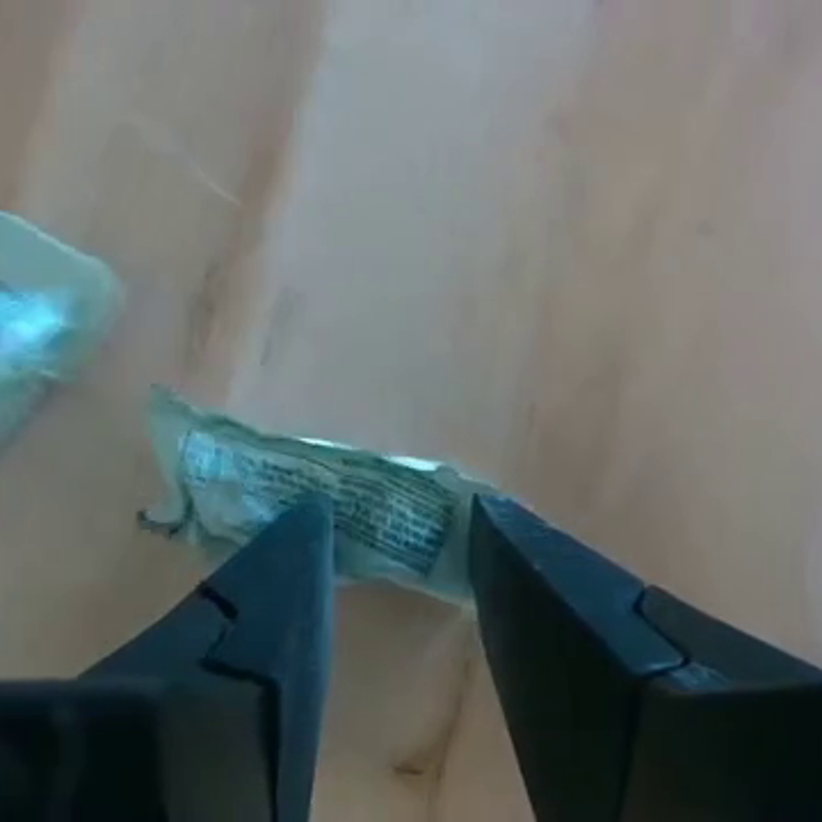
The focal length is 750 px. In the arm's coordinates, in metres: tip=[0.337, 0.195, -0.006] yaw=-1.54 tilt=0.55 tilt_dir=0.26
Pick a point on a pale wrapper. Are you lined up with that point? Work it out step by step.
Pale wrapper: at (309, 480)
Going straight down, the gripper lands at: (420, 534)
Error right in the picture ≈ -0.014 m
Error up in the picture ≈ 0.007 m
Picture right, in the arm's axes = (cos(yaw), sin(yaw)) = (cos(-1.54), sin(-1.54)) = (0.031, -1.000)
Picture up, in the arm's axes = (-sin(yaw), cos(yaw)) = (1.000, 0.031)
Move = error right × picture right + error up × picture up = -0.014 × (0.031, -1.000) + 0.007 × (1.000, 0.031) = (0.007, 0.014) m
New position = tip + move = (0.337, 0.195) + (0.007, 0.014) = (0.344, 0.209) m
Distance to move = √(0.007² + 0.014²) = 0.016 m
Lined up (within 0.02 m)? 0.016 < 0.02, so yes
